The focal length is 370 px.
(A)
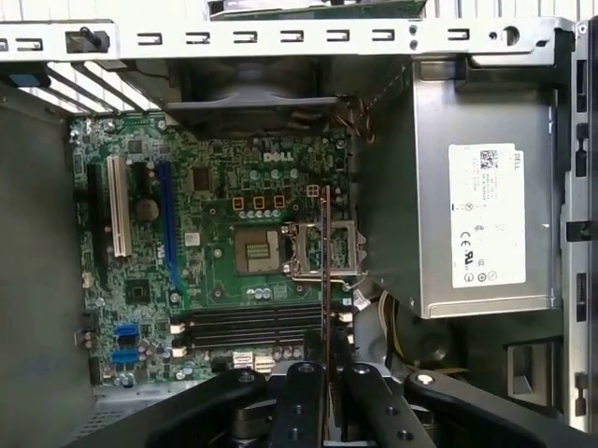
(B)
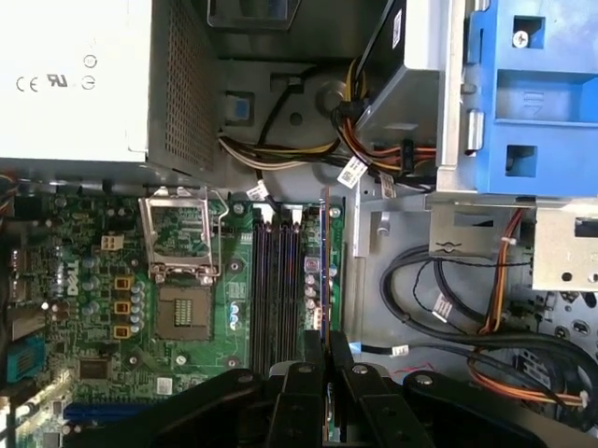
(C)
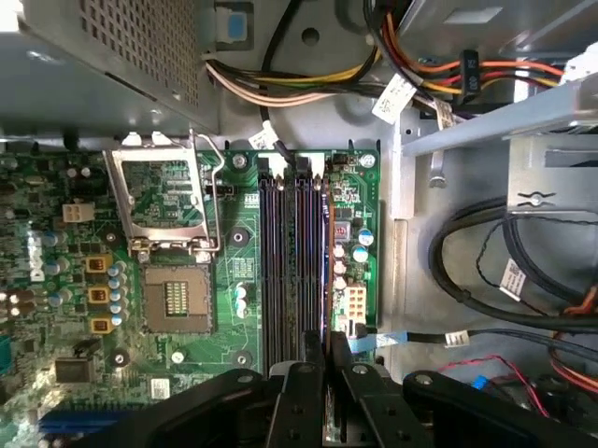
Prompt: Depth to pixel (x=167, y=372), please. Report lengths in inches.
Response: 8.8 in.

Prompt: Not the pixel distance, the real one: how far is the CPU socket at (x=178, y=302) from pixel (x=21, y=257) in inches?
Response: 3.8 in.

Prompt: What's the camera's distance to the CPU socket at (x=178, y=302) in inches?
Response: 8.6 in.

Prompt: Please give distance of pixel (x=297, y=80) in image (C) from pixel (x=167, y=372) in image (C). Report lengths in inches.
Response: 7.4 in.

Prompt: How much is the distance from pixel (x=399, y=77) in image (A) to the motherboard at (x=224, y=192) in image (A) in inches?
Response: 7.2 in.

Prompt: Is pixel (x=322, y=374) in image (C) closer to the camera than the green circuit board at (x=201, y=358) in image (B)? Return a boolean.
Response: True

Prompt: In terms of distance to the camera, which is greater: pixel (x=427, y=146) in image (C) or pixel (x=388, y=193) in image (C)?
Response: Pixel (x=388, y=193) in image (C).

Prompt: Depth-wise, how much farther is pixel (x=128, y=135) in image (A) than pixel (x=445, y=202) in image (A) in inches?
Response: 4.9 in.

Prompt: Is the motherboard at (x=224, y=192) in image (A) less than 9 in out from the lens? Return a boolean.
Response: False

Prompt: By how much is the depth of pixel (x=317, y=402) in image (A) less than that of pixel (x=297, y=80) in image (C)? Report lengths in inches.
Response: 4.3 in.

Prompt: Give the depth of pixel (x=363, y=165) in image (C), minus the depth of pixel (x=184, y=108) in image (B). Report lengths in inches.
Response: 1.2 in.

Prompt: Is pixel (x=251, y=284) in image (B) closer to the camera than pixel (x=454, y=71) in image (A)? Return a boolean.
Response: False

